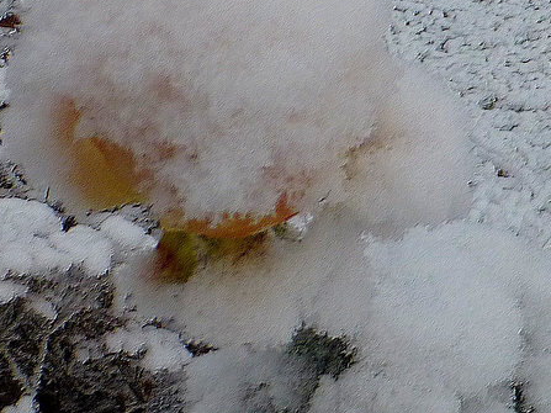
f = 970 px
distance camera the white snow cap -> 20.7cm, roughly.
